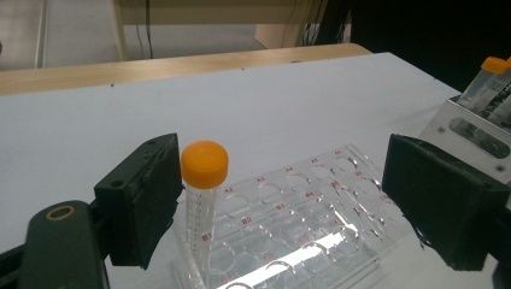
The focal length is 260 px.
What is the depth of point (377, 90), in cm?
46.3
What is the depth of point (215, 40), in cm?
222.7
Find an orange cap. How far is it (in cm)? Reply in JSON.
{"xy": [205, 158], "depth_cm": 11.5}
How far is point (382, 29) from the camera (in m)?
1.31
